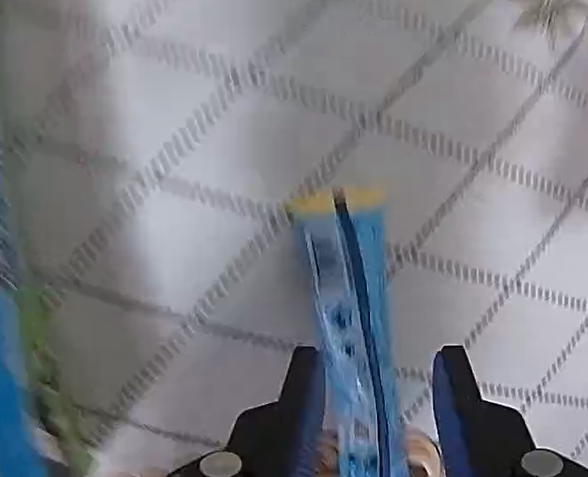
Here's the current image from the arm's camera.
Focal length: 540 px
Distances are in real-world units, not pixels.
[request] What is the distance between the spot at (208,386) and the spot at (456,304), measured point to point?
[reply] 121 mm
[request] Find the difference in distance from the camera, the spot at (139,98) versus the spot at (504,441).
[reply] 132 mm
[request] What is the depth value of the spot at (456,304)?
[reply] 249 mm
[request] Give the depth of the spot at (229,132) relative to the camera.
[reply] 228 mm
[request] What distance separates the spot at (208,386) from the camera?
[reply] 232 mm
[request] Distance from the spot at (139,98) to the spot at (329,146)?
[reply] 86 mm
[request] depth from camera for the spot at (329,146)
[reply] 235 mm
